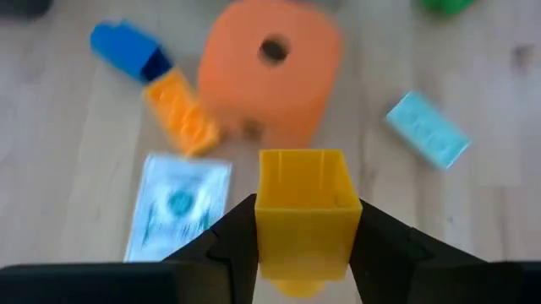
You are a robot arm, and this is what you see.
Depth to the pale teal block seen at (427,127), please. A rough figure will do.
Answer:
I'd say 22 centimetres.
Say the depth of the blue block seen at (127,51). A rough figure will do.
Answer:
About 21 centimetres from the camera.
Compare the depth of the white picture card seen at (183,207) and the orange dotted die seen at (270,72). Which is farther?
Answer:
I think the white picture card.
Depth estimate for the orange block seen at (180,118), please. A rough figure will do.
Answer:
21 centimetres.
